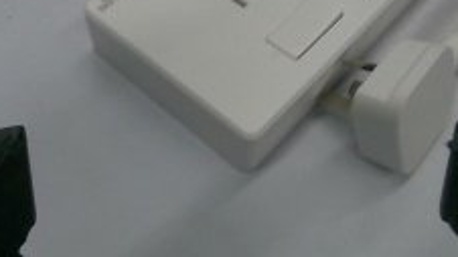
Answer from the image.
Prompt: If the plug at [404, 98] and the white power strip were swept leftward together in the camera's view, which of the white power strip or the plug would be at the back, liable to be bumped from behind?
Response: the plug

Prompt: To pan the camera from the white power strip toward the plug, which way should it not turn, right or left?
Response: left

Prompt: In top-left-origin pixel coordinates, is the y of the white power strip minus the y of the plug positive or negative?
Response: negative

